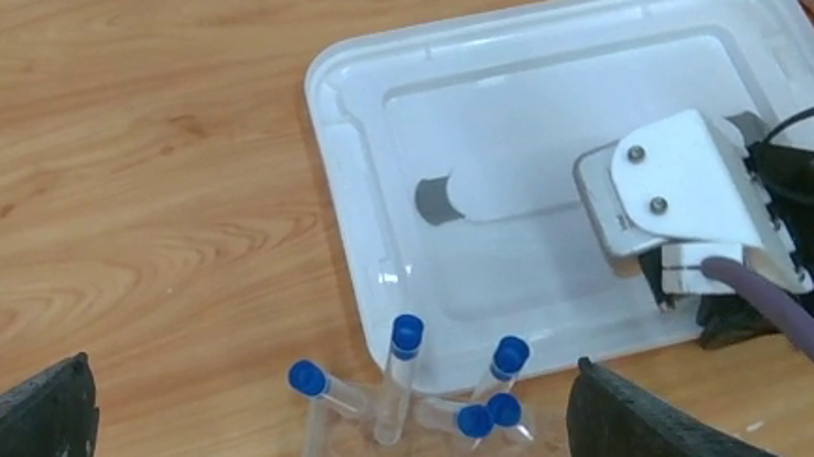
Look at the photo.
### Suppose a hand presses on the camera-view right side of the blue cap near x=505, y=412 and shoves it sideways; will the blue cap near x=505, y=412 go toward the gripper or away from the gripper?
Toward the gripper.

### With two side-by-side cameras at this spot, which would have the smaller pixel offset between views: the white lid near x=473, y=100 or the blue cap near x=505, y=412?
The white lid.

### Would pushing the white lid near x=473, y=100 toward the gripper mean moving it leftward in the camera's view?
Yes.

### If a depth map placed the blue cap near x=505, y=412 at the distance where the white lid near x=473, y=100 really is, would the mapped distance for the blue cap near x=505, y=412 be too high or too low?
Too high.

